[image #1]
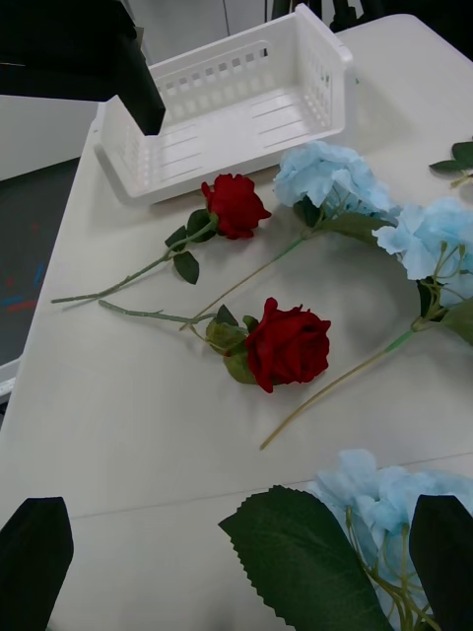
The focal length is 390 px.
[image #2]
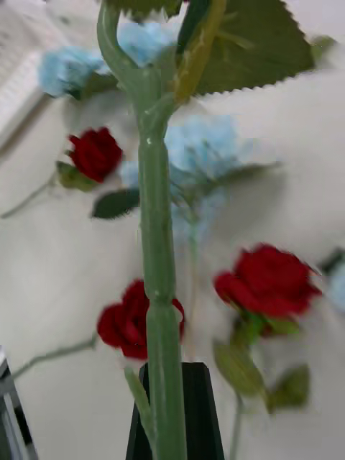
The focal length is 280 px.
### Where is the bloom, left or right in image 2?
Left

